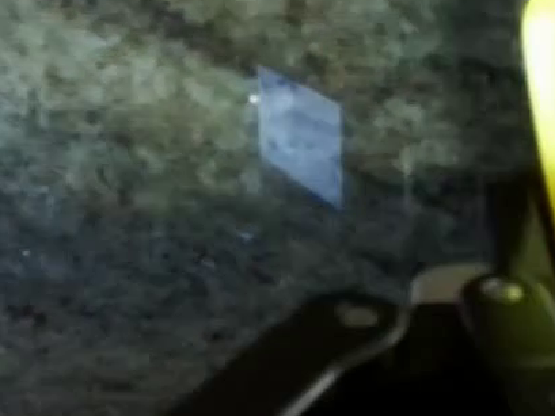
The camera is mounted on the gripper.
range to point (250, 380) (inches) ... 4.3
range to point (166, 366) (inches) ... 7.2
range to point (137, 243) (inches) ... 6.9
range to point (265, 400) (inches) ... 4.2
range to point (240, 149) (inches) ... 6.6
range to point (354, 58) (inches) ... 6.3
